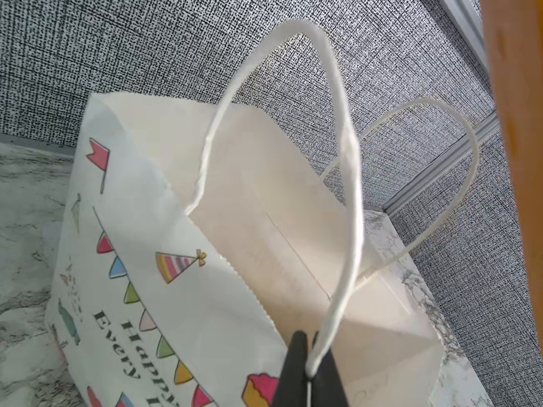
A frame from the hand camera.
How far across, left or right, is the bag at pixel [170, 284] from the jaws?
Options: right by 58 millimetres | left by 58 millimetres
left by 58 millimetres

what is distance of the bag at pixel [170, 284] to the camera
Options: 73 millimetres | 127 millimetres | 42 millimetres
127 millimetres

